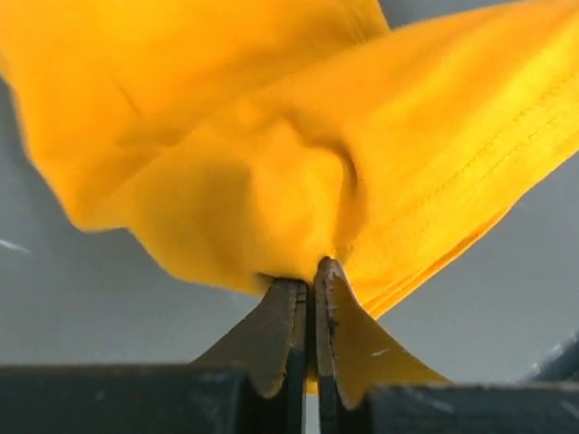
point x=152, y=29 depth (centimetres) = 20.9
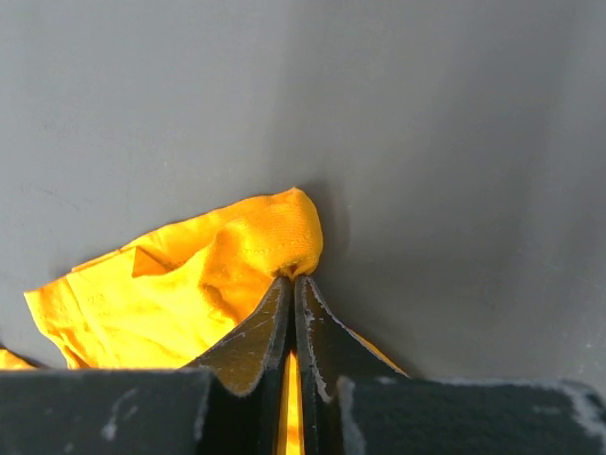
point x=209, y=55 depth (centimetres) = 14.2
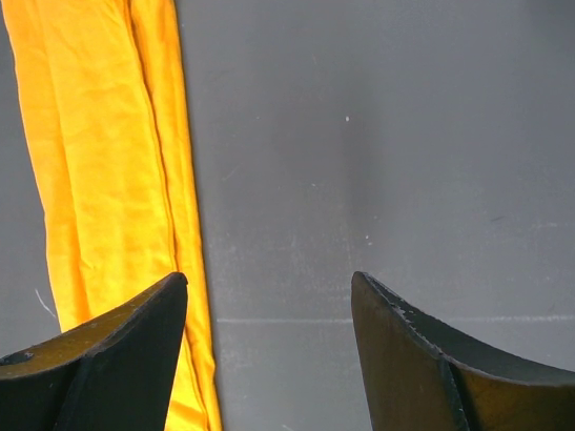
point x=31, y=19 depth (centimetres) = 35.7
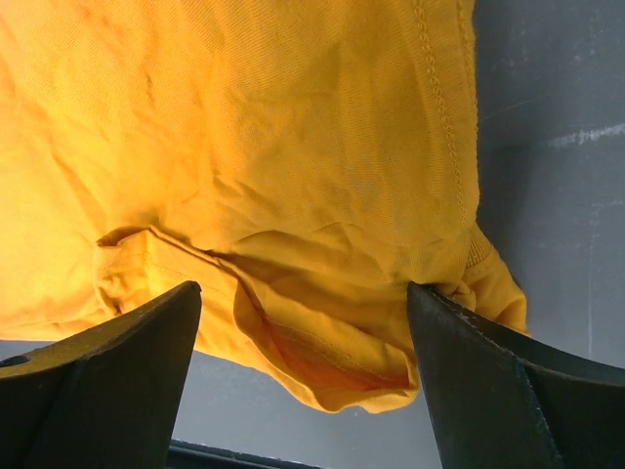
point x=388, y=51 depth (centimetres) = 9.7
